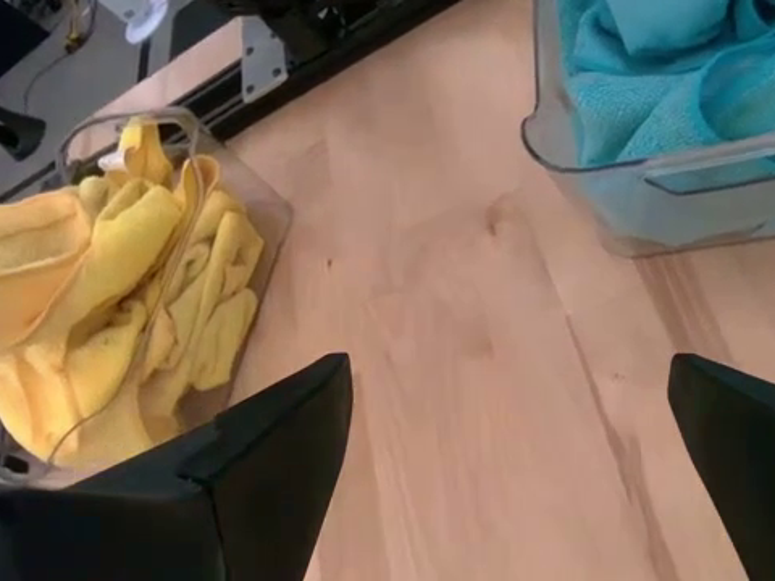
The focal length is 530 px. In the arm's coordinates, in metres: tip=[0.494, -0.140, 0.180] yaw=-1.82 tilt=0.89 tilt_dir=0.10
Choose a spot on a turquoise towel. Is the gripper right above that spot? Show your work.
Turquoise towel: at (699, 73)
Going straight down, the gripper lands at: (629, 486)
Offset right in the image ≈ 0.059 m
Offset up in the image ≈ 0.132 m
Image right, in the arm's axes = (cos(yaw), sin(yaw)) = (cos(-1.82), sin(-1.82)) = (-0.247, -0.969)
Image up, in the arm's axes = (-sin(yaw), cos(yaw)) = (0.969, -0.247)
Move = offset right × image right + offset up × image up = 0.059 × (-0.247, -0.969) + 0.132 × (0.969, -0.247) = (0.113, -0.090) m
Target = tip + move = (0.494, -0.140) + (0.113, -0.090) = (0.607, -0.230) m
Distance to move = √(0.113² + (-0.090)²) = 0.144 m
Lined up (within 0.02 m)? 0.144 ≥ 0.02, so no
